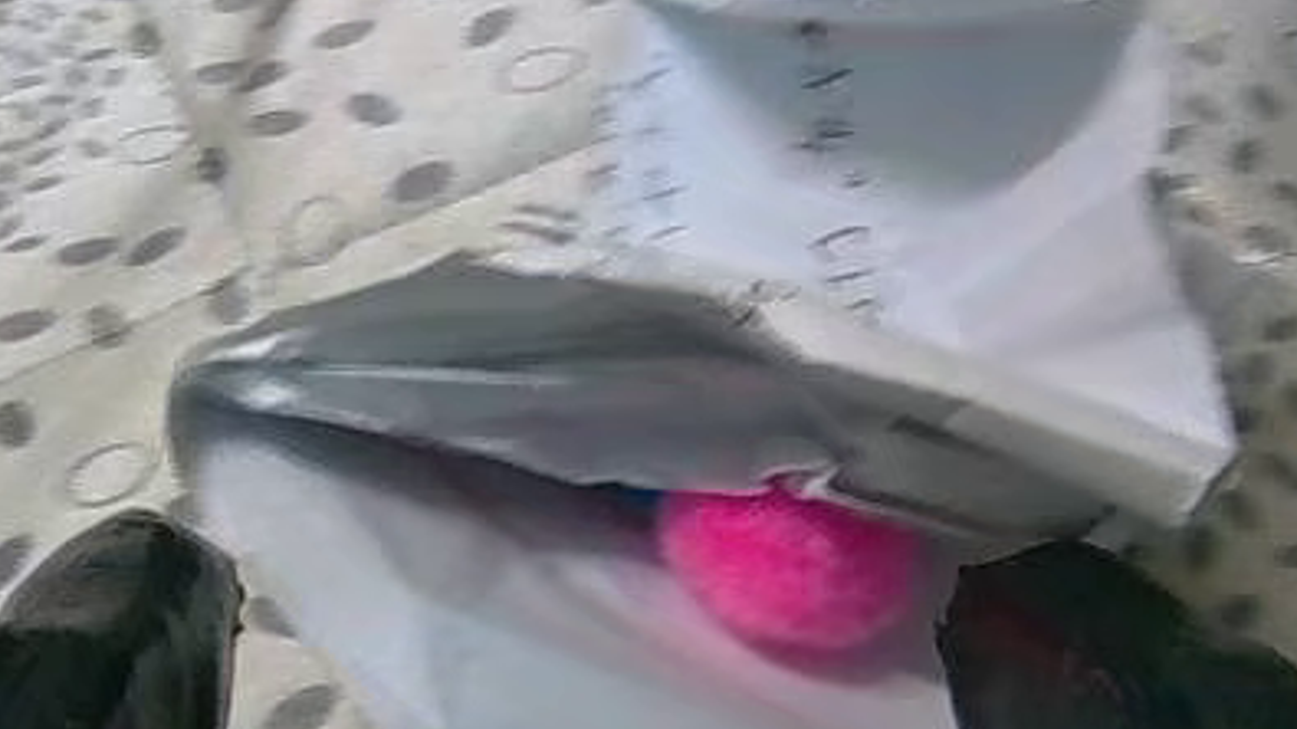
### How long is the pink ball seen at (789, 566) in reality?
Looks like 0.020 m.

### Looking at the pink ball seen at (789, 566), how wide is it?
Best guess: 0.012 m.

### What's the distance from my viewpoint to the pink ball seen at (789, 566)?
It's roughly 0.104 m from the lens.

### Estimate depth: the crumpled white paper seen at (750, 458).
0.103 m, roughly.

